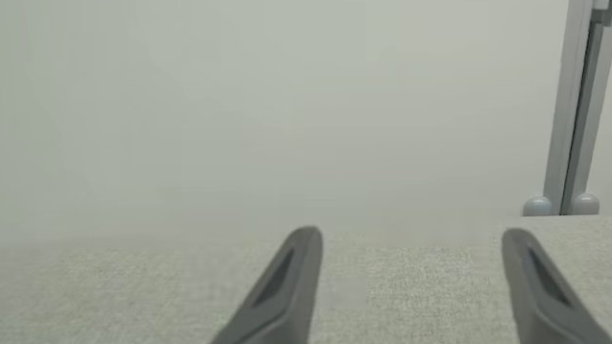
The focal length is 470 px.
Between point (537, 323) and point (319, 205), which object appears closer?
point (537, 323)

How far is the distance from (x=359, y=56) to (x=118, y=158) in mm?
349

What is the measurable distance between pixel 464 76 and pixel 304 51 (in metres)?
0.20

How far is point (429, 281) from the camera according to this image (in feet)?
0.89

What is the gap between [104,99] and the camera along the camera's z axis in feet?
2.19

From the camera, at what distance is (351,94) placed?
0.60m

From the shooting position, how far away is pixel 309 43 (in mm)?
589

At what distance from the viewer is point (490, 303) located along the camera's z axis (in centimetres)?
24.0

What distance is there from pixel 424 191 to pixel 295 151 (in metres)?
0.18

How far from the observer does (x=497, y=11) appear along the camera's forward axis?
531 millimetres

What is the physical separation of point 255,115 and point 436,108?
0.760 ft

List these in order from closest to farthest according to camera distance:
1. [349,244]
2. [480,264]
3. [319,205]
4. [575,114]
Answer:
[480,264] < [349,244] < [575,114] < [319,205]

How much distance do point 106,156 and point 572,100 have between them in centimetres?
61.7

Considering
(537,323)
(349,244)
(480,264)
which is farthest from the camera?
(349,244)

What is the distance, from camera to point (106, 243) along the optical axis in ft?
1.27

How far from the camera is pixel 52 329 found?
0.29 metres

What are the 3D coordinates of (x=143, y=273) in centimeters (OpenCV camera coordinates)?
(-10.1, 6.6, 33.1)

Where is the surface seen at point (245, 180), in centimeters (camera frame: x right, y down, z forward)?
(-7.7, 1.1, 67.7)

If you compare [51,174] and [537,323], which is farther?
[51,174]

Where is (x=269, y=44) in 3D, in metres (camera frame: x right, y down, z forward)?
(-0.039, -0.152, 0.600)

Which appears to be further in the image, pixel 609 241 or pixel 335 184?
pixel 335 184

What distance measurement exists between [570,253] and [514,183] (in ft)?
1.16

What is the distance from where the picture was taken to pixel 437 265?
0.28 metres
